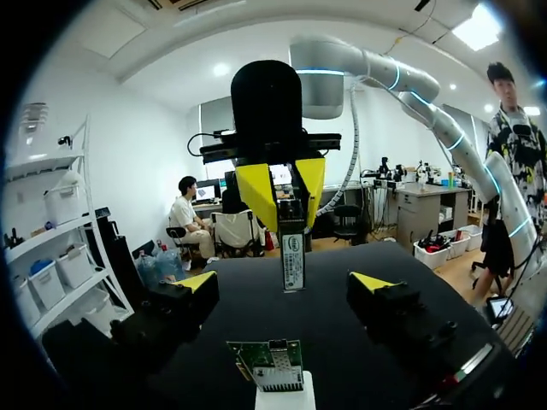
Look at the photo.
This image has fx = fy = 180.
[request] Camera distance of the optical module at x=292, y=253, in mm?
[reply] About 98 mm
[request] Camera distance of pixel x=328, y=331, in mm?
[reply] About 267 mm
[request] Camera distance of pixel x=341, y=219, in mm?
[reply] About 2534 mm
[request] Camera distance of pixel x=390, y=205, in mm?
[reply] About 2123 mm
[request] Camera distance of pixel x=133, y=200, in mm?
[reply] About 1659 mm
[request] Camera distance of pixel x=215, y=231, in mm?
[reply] About 1706 mm
